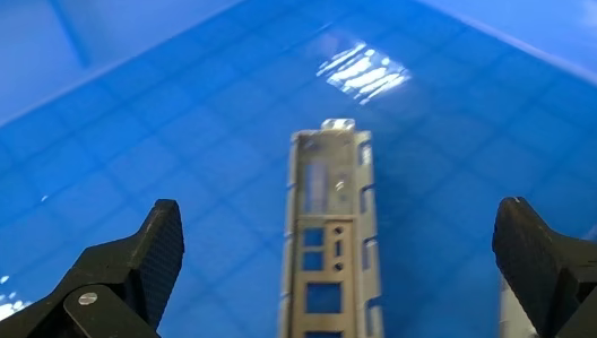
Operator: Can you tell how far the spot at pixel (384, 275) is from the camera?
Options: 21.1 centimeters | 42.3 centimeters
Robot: 21.1 centimeters
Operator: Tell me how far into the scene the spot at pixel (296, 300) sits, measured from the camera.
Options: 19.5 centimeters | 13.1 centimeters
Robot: 19.5 centimeters
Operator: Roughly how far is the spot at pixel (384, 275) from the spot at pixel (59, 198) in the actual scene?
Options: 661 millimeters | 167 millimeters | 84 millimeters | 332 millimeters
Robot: 167 millimeters
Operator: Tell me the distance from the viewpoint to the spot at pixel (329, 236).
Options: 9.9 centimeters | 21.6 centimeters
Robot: 21.6 centimeters
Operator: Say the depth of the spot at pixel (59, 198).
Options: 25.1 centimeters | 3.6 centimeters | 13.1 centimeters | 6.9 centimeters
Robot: 25.1 centimeters
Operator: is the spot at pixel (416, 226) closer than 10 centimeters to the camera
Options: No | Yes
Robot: No
